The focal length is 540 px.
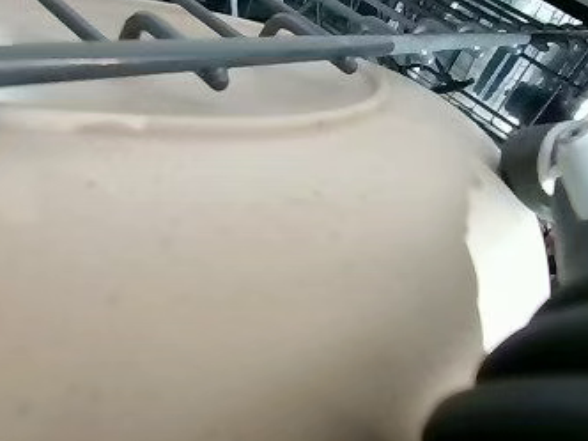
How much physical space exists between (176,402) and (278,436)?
0.040 ft

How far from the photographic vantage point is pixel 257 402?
0.202 ft

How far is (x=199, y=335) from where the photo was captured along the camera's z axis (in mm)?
62

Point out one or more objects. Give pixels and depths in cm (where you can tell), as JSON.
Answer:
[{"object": "rack wires", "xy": [186, 61]}, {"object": "cream plate", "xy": [98, 330], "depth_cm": 5.8}]

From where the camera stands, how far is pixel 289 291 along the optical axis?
6.8 centimetres

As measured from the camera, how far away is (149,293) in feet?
0.20

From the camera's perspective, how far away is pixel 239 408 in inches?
2.40

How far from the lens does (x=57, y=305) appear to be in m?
0.06

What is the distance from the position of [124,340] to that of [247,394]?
1.5cm

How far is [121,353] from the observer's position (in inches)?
2.27

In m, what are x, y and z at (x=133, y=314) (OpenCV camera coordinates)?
(-0.017, 0.010, 0.060)

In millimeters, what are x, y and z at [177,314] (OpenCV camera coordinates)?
(-13, 10, 61)

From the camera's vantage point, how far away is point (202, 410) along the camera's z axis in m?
0.06
